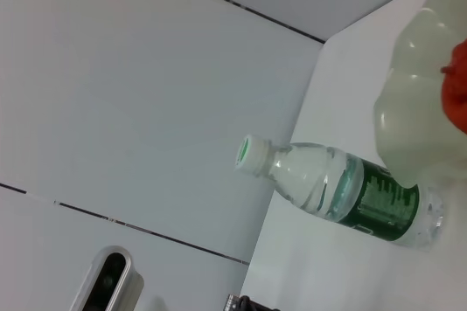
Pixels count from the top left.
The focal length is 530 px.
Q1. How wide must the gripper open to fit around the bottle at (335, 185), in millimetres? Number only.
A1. 58

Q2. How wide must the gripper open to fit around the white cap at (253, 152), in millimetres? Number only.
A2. 26

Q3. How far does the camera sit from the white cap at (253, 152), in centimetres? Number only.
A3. 41.7

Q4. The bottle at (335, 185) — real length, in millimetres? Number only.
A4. 178

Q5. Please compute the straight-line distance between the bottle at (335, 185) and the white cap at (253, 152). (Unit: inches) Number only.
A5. 2.8

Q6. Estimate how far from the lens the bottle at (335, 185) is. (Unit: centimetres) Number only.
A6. 42.5

